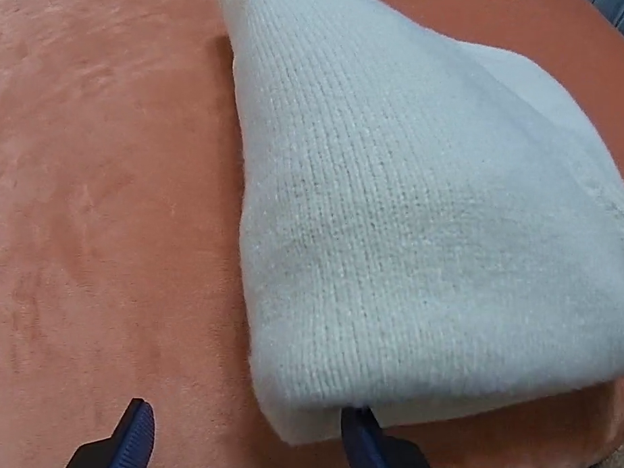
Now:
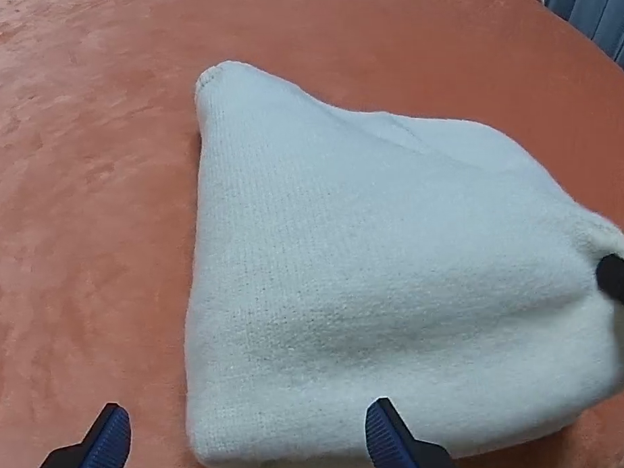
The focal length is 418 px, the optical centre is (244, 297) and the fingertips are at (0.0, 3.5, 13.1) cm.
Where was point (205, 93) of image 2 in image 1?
out of view
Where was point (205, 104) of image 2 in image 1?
out of view
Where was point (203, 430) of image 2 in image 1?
[273, 372]
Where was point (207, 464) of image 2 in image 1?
[270, 417]
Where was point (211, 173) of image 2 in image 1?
[258, 58]
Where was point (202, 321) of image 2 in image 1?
[265, 230]
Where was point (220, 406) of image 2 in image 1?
[297, 341]
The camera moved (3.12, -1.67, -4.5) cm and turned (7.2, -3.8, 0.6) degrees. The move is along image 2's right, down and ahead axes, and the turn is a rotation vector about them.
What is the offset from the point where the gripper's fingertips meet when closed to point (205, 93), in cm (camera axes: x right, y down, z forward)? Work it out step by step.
Same point in image 1: out of view, so can't triangulate
Estimated depth ≈ 27.1 cm
Right of the camera ≈ -2.8 cm
Down from the camera ≈ -14.5 cm
Offset = (right, down, depth) - fingertips = (-2.8, -14.5, 27.1) - (0.0, 3.5, 13.1) = (-2.8, -18.0, 14.0) cm
Between the fingers? no
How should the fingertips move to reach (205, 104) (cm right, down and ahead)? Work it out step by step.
Same point in image 1: out of view, so can't triangulate
Estimated depth ≈ 26.3 cm
Right of the camera ≈ -2.7 cm
Down from the camera ≈ -13.2 cm
Offset = (right, down, depth) - fingertips = (-2.7, -13.2, 26.3) - (0.0, 3.5, 13.1) = (-2.7, -16.7, 13.2) cm
Between the fingers? no
